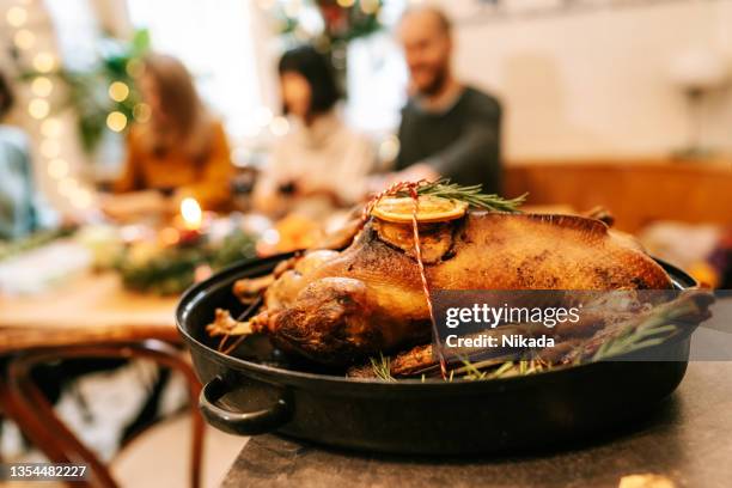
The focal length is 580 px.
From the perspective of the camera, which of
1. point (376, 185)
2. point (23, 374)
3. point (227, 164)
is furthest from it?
point (227, 164)

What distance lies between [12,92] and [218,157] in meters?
1.99

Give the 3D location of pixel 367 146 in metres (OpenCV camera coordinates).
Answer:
(0.01, -0.46, 2.72)

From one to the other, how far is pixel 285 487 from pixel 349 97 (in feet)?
11.6

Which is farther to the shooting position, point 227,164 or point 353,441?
point 227,164

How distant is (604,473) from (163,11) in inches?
187

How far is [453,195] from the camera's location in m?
0.69

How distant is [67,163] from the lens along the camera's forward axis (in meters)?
4.45

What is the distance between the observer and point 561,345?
1.81 ft

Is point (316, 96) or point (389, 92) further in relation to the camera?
point (389, 92)

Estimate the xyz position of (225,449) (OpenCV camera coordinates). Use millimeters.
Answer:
(-485, 708, 2000)

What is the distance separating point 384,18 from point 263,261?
9.68ft

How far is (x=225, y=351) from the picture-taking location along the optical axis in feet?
2.36

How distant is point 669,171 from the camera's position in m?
2.79

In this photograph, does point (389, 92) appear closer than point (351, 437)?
No

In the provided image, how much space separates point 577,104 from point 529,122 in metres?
0.27

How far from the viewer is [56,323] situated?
1.44 m

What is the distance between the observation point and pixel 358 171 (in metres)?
2.67

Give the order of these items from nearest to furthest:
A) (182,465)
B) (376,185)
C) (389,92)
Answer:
1. (182,465)
2. (376,185)
3. (389,92)

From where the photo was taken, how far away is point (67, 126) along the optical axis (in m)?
4.37

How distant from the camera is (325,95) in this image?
2.68 metres

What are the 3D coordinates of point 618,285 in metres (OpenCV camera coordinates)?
(0.25, 0.04, 0.58)

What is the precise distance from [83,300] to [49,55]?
3.37 m
